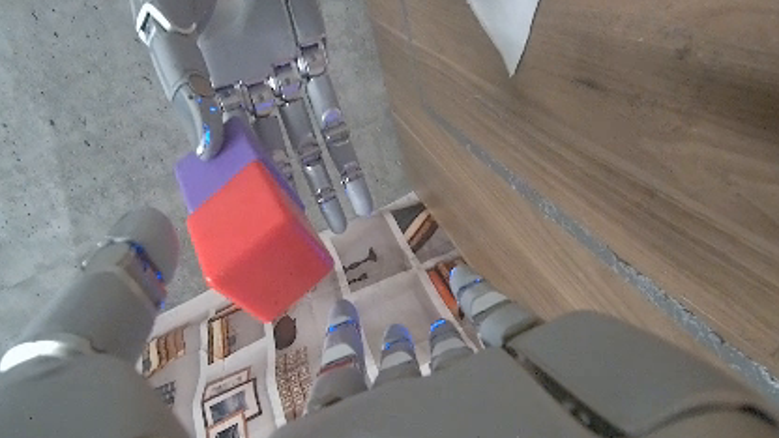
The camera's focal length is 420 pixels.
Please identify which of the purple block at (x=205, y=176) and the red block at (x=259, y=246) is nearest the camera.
red block
